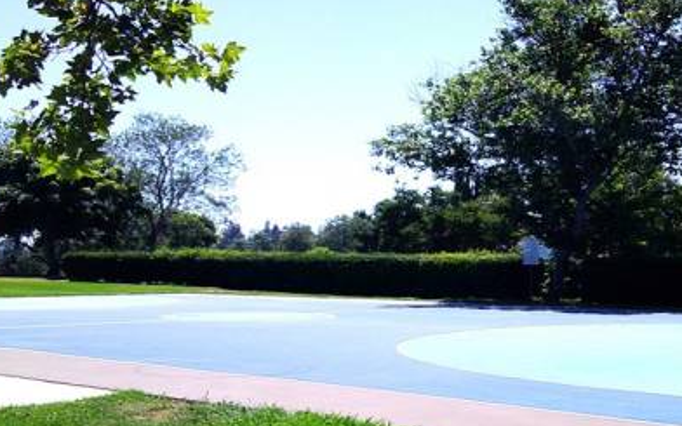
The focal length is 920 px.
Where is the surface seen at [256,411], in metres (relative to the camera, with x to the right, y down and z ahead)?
(-0.89, 2.10, 9.73)

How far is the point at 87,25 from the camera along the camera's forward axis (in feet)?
22.8

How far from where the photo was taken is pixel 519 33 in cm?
4111

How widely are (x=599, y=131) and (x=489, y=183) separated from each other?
5900 millimetres

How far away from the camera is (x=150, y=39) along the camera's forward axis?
23.1 ft

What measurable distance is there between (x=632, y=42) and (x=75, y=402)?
33.1 meters

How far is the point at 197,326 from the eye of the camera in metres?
24.2

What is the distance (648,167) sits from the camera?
1510 inches

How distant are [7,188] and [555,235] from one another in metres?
43.2

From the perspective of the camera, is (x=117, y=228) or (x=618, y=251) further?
(x=117, y=228)

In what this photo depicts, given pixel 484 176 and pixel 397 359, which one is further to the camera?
pixel 484 176

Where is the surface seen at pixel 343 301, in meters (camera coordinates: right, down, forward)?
(0.14, 3.77, 38.83)

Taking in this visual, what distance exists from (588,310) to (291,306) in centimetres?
1106

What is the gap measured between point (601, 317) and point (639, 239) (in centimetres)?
1194

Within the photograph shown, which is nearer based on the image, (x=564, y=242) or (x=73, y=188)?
(x=564, y=242)

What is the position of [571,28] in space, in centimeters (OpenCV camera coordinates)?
(1008, -804, 3967)

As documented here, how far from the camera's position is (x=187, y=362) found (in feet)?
50.4

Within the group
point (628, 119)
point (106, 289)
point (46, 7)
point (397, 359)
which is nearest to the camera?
point (46, 7)

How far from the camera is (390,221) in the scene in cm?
7545

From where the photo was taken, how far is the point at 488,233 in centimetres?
5728

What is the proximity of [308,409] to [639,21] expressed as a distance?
32503mm

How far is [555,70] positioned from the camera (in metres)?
39.6

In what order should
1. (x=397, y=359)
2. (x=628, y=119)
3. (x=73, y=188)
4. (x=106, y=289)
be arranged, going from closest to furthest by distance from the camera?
(x=397, y=359) → (x=628, y=119) → (x=106, y=289) → (x=73, y=188)
